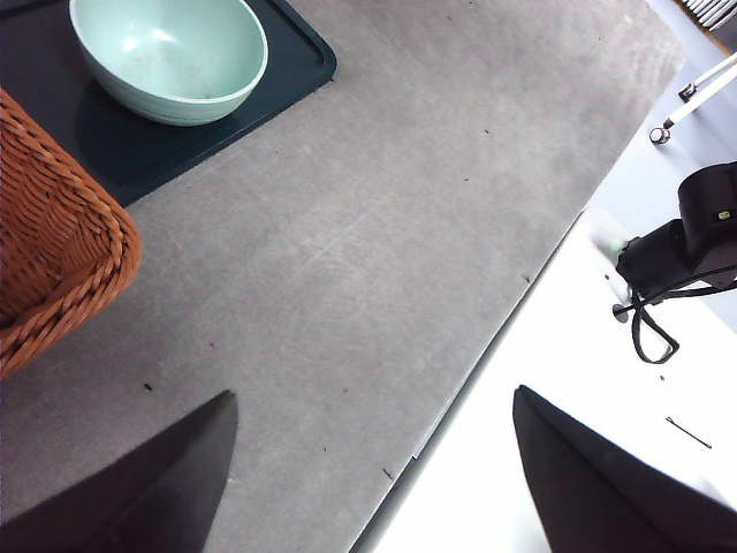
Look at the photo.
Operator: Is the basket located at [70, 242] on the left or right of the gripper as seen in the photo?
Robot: Relative to the end effector, the basket falls on the left.
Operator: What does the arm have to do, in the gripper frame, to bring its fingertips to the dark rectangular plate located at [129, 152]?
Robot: The hand-frame displacement from the fingertips to the dark rectangular plate located at [129, 152] is 16.7 centimeters left, 2.6 centimeters up and 25.4 centimeters forward.
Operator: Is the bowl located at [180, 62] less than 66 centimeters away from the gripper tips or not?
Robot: Yes.
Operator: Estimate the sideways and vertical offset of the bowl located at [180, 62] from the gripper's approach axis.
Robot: The sideways and vertical offset from the gripper's axis to the bowl located at [180, 62] is 15.0 centimeters left and 8.4 centimeters up.
